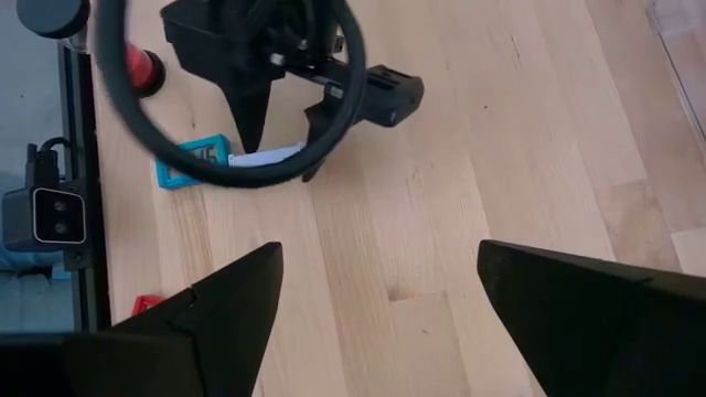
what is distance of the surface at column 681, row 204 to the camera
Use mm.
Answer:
295 mm.
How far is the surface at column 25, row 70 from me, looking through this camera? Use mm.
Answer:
347 mm.
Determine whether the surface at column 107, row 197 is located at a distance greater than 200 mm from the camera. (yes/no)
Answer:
Yes.
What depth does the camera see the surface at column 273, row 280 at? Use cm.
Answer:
9.7 cm.
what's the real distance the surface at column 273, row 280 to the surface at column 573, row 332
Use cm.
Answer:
7.0 cm.
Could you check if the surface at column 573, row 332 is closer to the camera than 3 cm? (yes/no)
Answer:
No.
